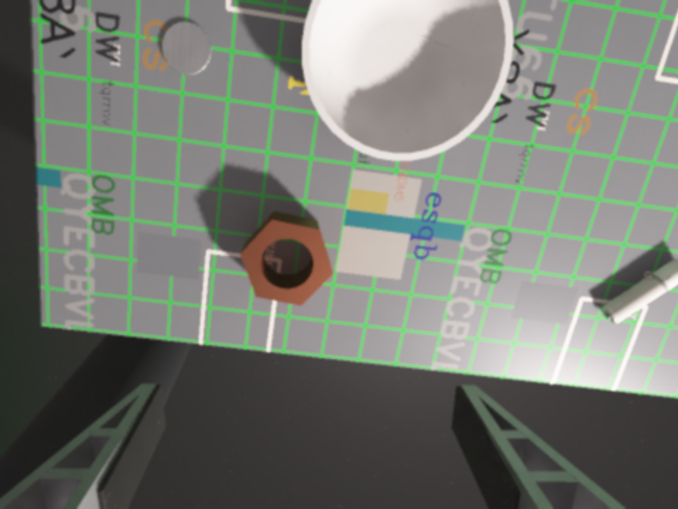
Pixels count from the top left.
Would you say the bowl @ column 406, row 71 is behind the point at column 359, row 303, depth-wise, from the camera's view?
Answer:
no
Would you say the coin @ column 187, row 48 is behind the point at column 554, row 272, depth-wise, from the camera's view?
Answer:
no
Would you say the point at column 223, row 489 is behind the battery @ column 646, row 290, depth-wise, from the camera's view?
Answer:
yes
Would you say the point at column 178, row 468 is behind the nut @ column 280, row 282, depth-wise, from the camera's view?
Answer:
yes
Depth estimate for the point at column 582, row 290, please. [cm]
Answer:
about 25.0 cm
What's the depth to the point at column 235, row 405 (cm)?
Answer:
about 133.1 cm
